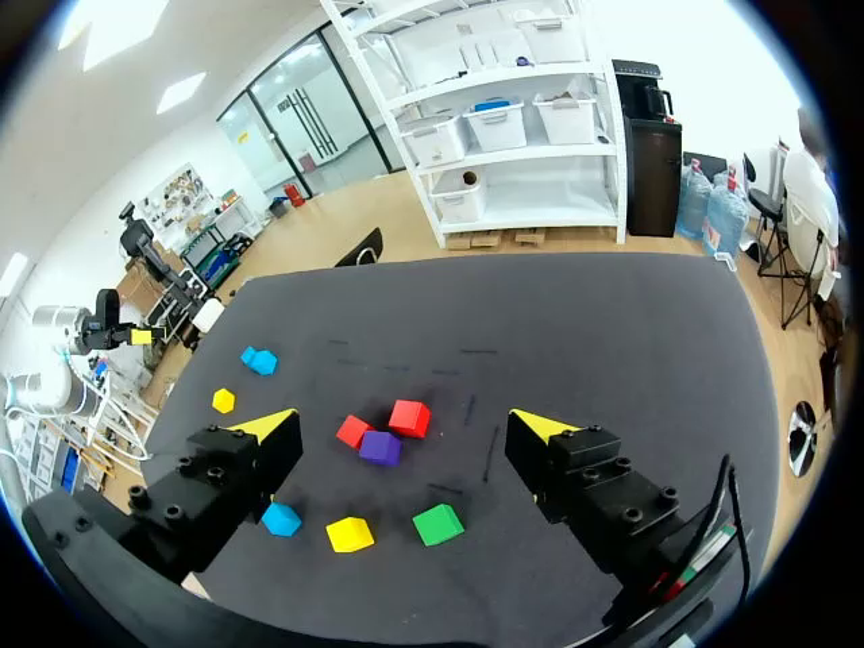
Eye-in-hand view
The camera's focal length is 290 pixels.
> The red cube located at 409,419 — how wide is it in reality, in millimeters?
39 mm
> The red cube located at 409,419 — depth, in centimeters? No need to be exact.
27 cm
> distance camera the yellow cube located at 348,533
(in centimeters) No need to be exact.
20 cm
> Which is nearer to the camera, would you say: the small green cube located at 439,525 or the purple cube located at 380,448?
the small green cube
